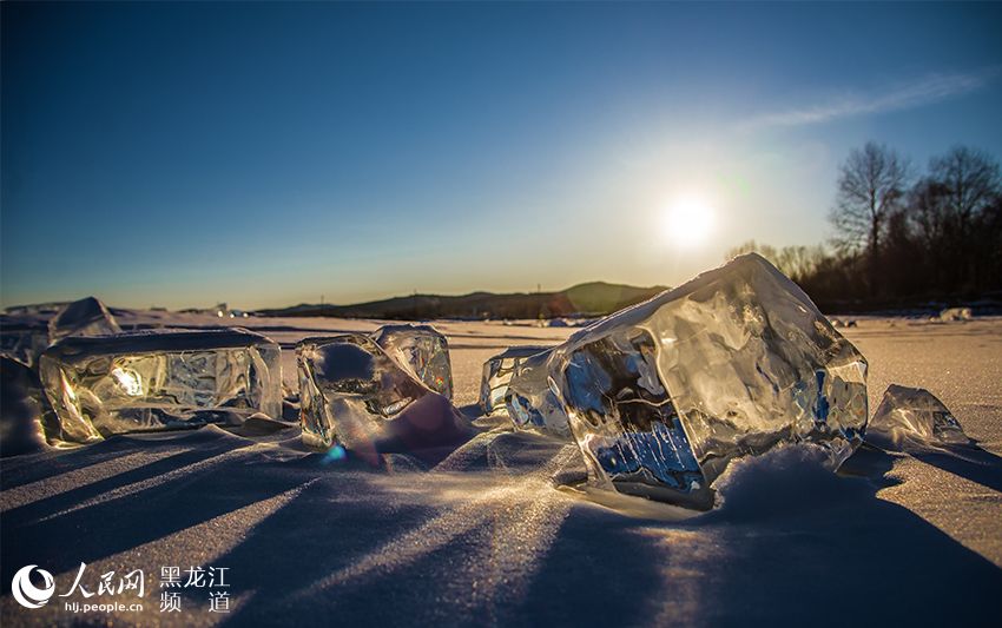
Edge to edge, how wide is the large ice block at pixel (709, 382) (centimetres)? -> 50.0 cm
I'd like the distance from the camera to the large ice block at pixel (709, 382). Report lengths in centimetres. -> 106.9 cm
